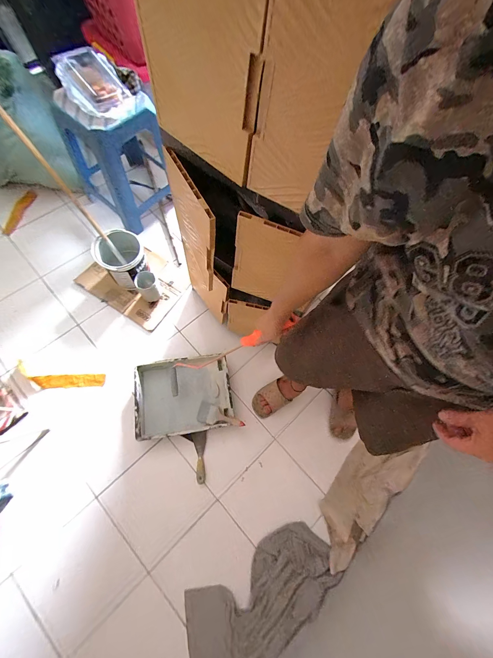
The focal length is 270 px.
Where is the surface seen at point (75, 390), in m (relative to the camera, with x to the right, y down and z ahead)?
(-0.667, 0.238, 1.060)

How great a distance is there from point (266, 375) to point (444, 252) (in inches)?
38.15

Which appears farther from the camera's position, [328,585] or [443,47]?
[328,585]

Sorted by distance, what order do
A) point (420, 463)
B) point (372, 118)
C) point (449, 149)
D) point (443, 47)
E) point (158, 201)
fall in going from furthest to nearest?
point (158, 201) > point (420, 463) > point (372, 118) > point (449, 149) > point (443, 47)

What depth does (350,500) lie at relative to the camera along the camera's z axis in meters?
0.96

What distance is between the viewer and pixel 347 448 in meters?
1.03

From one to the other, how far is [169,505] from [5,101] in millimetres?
1798

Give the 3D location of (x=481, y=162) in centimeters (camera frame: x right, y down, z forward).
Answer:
(13.5, -9.6, 15.6)

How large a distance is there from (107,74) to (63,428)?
1.23m

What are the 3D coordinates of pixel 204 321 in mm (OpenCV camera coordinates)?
(-187, -33, 1203)

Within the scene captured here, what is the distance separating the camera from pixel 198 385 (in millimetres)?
1046

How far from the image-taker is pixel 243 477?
991mm

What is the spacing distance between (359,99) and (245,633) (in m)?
1.25

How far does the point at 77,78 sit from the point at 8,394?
1.09m

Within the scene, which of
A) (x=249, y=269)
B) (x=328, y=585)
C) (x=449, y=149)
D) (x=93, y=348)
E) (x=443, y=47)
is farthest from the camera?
(x=93, y=348)

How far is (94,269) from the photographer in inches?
47.68

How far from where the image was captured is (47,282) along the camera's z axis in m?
1.21

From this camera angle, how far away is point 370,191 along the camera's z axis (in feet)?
0.65

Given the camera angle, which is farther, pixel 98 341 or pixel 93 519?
pixel 98 341

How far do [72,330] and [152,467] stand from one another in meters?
0.64

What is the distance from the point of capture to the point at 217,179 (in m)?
0.66

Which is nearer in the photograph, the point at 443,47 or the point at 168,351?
the point at 443,47

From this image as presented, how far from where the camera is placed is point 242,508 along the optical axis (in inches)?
37.66
